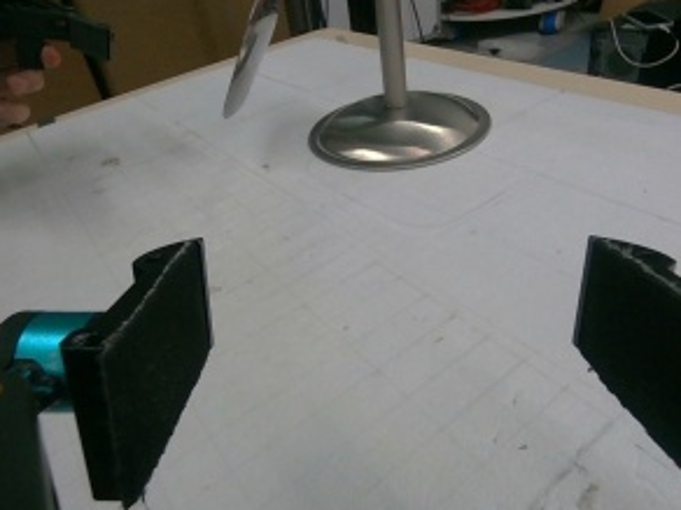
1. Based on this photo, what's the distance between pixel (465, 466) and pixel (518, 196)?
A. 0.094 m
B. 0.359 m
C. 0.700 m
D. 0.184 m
D
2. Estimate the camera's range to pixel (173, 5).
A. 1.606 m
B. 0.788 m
A
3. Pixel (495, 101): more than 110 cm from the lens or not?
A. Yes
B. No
B
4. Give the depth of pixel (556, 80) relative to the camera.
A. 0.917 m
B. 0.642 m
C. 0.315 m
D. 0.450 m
D
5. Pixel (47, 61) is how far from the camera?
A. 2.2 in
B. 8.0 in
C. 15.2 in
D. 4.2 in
C
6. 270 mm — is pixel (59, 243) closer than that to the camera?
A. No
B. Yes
A
